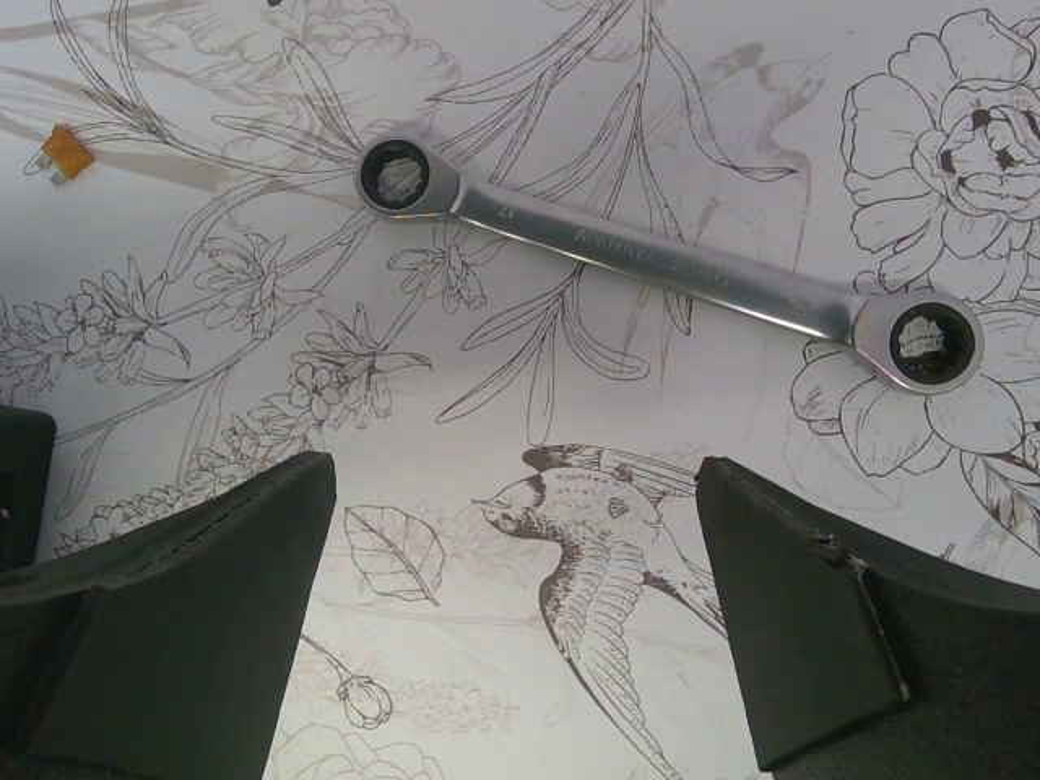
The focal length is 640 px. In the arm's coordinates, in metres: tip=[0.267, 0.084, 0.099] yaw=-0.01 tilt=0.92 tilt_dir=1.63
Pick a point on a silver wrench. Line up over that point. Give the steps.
Silver wrench: pixel (918, 337)
Going straight down, the gripper lands at: (532, 450)
Gap right in the picture ≈ 0.141 m
Gap up in the picture ≈ 0.040 m
Picture right, in the arm's axes = (cos(yaw), sin(yaw)) = (cos(-0.01), sin(-0.01)) = (1.000, -0.010)
Picture up, in the arm's axes = (-sin(yaw), cos(yaw)) = (0.010, 1.000)
Move = gap right × picture right + gap up × picture up = 0.141 × (1.000, -0.010) + 0.040 × (0.010, 1.000) = (0.141, 0.039) m
Target = tip + move = (0.267, 0.084) + (0.141, 0.039) = (0.408, 0.123) m
Length of the move = √(0.141² + 0.039²) = 0.146 m
Lined up before the move (within 0.02 m)? 0.146 ≥ 0.02, so no
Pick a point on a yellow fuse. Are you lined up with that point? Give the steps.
Yellow fuse: pixel (62, 153)
Going straight down, the gripper lands at: (532, 450)
Gap right in the picture ≈ -0.188 m
Gap up in the picture ≈ 0.119 m
Picture right, in the arm's axes = (cos(yaw), sin(yaw)) = (cos(-0.01), sin(-0.01)) = (1.000, -0.010)
Picture up, in the arm's axes = (-sin(yaw), cos(yaw)) = (0.010, 1.000)
Move = gap right × picture right + gap up × picture up = -0.188 × (1.000, -0.010) + 0.119 × (0.010, 1.000) = (-0.187, 0.121) m
Target = tip + move = (0.267, 0.084) + (-0.187, 0.121) = (0.080, 0.205) m
Length of the move = √((-0.187)² + 0.121²) = 0.223 m
Lined up (within 0.02 m)? 0.223 ≥ 0.02, so no
